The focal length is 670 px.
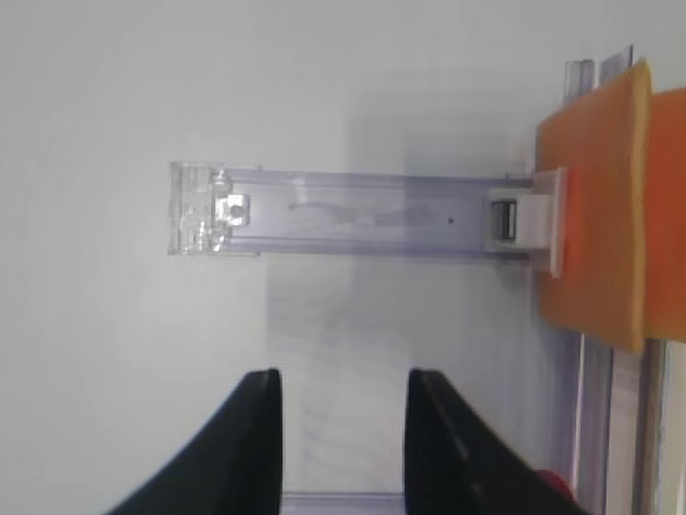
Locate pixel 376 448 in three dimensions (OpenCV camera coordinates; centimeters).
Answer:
(1.5, 8.2, 29.3)

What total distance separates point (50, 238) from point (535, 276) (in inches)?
8.04

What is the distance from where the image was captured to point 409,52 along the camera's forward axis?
0.283 metres

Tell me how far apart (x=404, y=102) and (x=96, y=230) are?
0.462 feet

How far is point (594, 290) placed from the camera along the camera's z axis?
0.220 m

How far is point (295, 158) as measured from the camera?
284 mm

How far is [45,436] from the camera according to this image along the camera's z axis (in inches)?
11.37

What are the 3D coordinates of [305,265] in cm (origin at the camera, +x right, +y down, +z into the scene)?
(-1.6, 0.4, 28.8)

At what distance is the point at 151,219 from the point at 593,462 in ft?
0.709

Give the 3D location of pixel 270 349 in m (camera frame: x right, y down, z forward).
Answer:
(-0.031, 0.039, 0.289)

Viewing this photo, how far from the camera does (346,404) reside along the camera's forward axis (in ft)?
0.958

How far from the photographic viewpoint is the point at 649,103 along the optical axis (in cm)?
19.2

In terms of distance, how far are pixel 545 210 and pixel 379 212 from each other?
0.238 ft

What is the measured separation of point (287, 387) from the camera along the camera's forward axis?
29.1 centimetres

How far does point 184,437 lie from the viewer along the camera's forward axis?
0.291 metres

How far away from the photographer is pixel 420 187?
0.286 meters

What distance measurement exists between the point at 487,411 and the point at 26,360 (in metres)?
0.198

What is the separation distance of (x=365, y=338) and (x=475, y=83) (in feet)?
0.388
